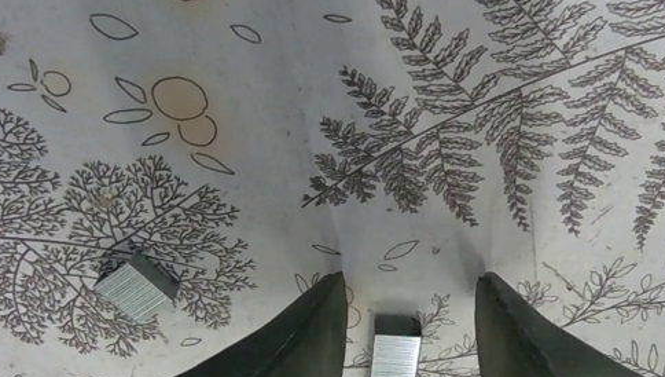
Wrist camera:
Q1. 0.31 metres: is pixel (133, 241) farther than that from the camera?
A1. no

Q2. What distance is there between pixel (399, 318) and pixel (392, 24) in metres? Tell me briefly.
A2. I'd say 0.076 metres.

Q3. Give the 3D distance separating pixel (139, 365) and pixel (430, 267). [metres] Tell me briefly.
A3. I get 0.084 metres.

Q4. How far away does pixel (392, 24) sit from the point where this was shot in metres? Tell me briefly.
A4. Depth: 0.119 metres.

